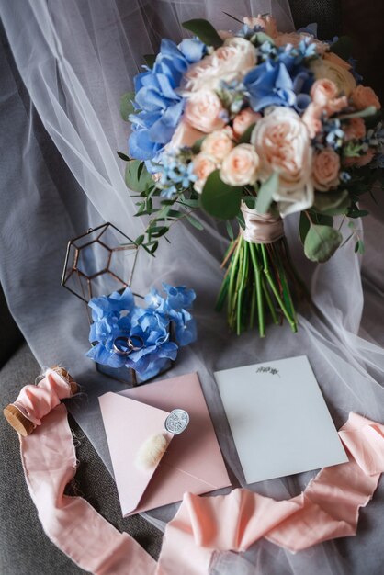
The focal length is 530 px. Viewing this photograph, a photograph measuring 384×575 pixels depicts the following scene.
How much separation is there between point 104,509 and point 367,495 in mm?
421

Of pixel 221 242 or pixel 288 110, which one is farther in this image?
pixel 221 242

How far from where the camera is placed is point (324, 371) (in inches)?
39.6

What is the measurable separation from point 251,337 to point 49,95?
591 millimetres

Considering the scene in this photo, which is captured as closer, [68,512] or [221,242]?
[68,512]

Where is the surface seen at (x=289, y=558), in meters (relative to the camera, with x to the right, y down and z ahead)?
(0.14, 0.40, 0.77)

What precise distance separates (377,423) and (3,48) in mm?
896

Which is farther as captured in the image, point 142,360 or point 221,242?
point 221,242

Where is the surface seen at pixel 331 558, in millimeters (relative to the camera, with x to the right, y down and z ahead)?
(204, 397, 772)

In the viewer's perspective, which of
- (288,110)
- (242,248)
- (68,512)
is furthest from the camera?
(242,248)

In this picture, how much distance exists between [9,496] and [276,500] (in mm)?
434

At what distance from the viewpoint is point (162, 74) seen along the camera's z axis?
70 centimetres

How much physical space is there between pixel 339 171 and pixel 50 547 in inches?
27.4

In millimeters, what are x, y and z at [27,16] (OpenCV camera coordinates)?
(-265, -435, 849)

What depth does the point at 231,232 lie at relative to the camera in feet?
3.00

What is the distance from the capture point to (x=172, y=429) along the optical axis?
0.90 meters

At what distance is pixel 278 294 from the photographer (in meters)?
1.01

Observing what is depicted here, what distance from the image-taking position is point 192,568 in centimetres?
77

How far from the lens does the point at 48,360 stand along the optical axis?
3.37 ft

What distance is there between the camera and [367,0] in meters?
1.06

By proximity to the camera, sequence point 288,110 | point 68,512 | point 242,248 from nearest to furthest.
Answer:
point 288,110 < point 68,512 < point 242,248

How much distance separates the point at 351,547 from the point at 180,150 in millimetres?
633

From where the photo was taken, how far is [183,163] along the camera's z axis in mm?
708
